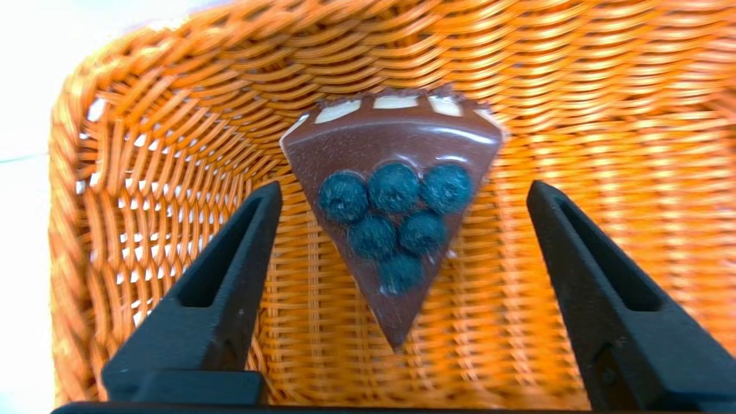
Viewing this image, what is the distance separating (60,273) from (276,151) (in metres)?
0.099

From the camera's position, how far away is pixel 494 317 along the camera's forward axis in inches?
6.72

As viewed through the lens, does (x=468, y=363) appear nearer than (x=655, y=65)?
No

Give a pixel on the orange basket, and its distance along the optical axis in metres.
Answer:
(574, 87), 0.150 metres

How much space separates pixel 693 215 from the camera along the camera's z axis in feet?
0.522

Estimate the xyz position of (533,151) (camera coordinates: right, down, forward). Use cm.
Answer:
(7.6, -2.7, 17.4)

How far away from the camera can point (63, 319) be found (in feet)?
0.403

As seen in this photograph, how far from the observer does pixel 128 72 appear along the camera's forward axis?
12.9cm

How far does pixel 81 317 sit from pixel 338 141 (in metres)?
0.106

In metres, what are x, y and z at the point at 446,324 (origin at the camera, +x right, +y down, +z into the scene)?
(0.035, 0.053, 0.174)

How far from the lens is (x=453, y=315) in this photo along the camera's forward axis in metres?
0.173

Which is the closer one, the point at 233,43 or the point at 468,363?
the point at 233,43

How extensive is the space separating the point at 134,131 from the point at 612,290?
6.63 inches

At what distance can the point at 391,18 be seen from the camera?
11.8 cm

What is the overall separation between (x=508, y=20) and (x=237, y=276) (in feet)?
0.373

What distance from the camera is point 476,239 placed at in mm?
175

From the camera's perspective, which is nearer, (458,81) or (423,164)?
(423,164)

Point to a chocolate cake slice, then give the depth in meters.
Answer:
(390, 144), 0.116 meters

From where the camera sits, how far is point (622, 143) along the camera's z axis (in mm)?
167
